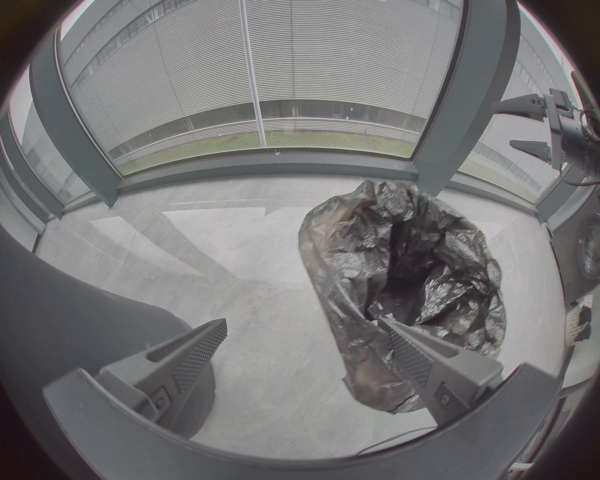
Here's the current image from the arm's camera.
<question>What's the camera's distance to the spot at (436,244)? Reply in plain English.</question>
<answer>The z-distance from the camera to the spot at (436,244) is 18.2 cm.</answer>
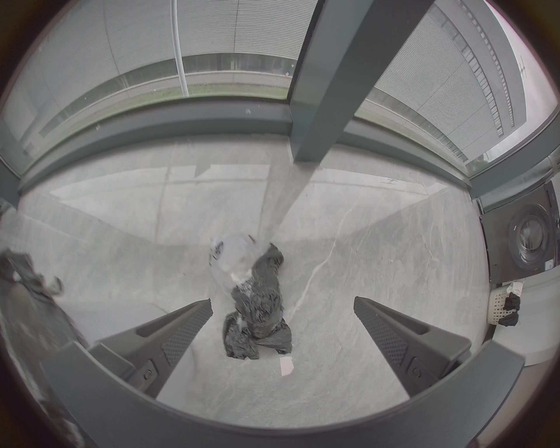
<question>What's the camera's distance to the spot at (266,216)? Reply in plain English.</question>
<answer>The z-distance from the camera to the spot at (266,216) is 26.0 cm.</answer>
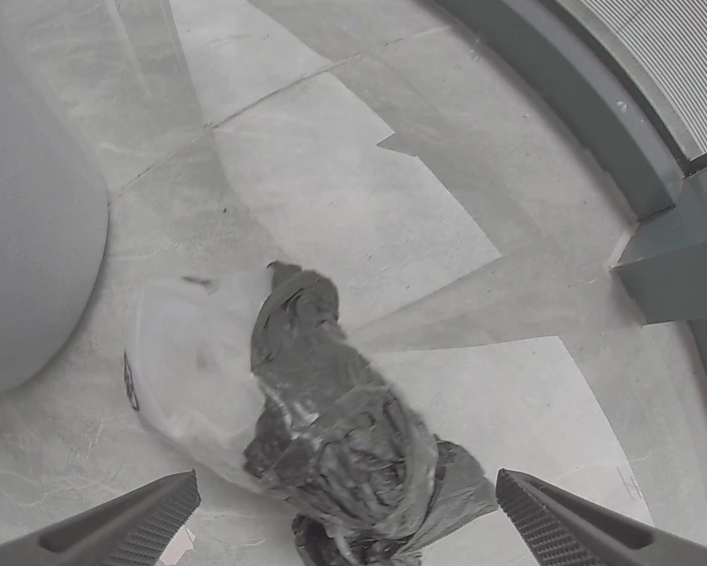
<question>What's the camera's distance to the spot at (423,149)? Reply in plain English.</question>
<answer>The z-distance from the camera to the spot at (423,149) is 20.9 cm.</answer>
